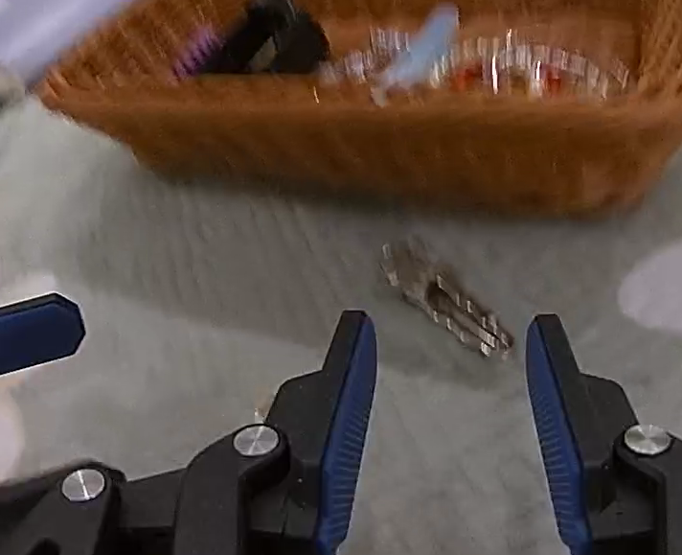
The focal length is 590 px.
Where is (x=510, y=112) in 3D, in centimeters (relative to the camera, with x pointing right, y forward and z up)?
(4.2, 13.8, 4.1)

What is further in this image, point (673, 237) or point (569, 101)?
point (673, 237)

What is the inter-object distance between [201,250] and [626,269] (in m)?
0.160

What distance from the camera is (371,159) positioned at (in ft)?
0.625

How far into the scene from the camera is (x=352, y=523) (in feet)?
0.487

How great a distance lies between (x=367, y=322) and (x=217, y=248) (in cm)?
12.7

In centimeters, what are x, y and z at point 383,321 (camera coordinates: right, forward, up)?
(1.3, 18.9, -1.4)

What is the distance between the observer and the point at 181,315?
0.710ft

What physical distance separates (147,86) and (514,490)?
0.592 feet

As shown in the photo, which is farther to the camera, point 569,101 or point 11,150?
point 11,150

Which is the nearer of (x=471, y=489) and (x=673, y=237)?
(x=471, y=489)

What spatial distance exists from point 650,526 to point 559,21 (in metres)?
0.258

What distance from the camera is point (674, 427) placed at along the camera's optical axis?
13.4 cm

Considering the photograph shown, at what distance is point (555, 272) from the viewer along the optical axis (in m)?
0.179

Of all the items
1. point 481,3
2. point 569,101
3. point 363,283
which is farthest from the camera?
point 481,3

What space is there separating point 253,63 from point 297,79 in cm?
3.7

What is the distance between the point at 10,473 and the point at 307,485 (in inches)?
6.83

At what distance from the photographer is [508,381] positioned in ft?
0.529

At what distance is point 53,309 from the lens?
15.4 cm

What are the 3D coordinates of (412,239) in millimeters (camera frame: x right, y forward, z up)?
(25, 207, 13)

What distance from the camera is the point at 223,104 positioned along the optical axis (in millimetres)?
180

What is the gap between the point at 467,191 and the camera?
191mm

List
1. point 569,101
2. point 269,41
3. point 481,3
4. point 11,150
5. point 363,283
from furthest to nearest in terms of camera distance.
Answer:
point 11,150 > point 481,3 > point 269,41 > point 363,283 > point 569,101
